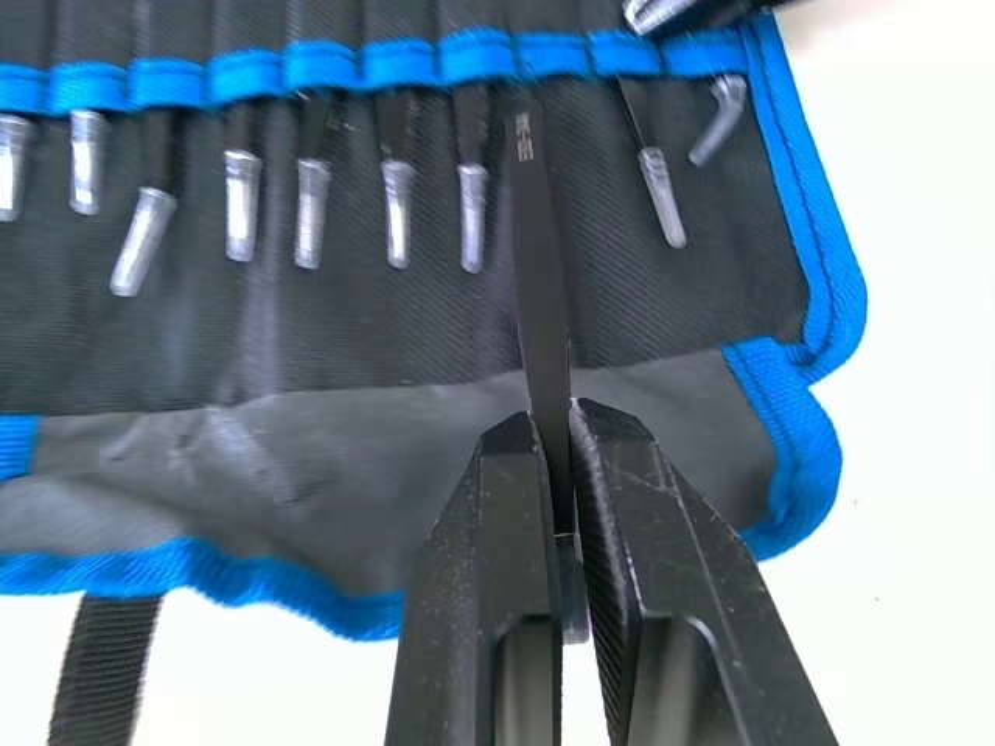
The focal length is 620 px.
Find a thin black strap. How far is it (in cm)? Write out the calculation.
Location: (92, 684)
Edge pixels: (64, 662), (141, 678)
Size in the image = sqrt((141 - 64)^2 + (678 - 662)^2) = 79 px
Actual size: about 1.5 cm
Distance = focal length * actual size / size in the image = 620 * 1.5 / 79 = 11.8 cm
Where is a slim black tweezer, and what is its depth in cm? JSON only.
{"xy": [535, 280], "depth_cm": 11.0}
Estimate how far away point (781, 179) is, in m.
0.148
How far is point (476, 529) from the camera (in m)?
0.067
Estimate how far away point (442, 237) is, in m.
0.139
